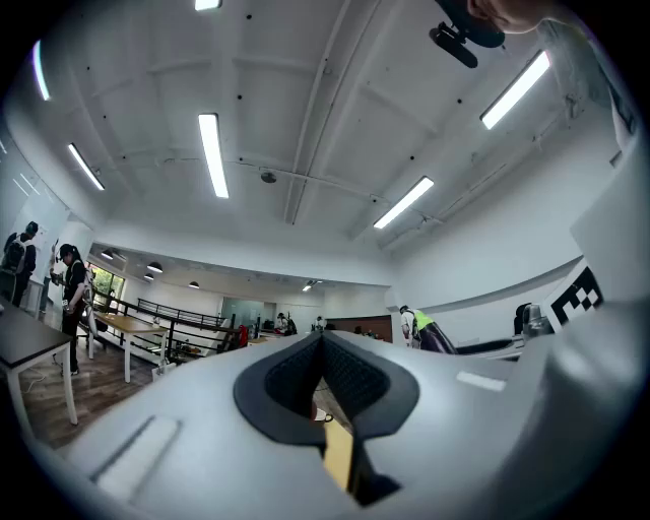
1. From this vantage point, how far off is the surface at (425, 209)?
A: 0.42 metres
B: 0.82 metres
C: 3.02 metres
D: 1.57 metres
C
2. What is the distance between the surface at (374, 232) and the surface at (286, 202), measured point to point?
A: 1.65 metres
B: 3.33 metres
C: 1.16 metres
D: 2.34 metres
D
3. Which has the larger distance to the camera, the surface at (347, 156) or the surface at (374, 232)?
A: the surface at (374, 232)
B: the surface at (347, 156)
A
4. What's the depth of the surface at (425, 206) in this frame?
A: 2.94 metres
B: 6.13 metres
A
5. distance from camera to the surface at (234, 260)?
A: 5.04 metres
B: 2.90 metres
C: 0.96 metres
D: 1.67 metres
B
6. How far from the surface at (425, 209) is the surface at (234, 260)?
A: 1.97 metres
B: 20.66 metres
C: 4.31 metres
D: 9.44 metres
C
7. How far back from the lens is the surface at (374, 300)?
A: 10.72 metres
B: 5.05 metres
B
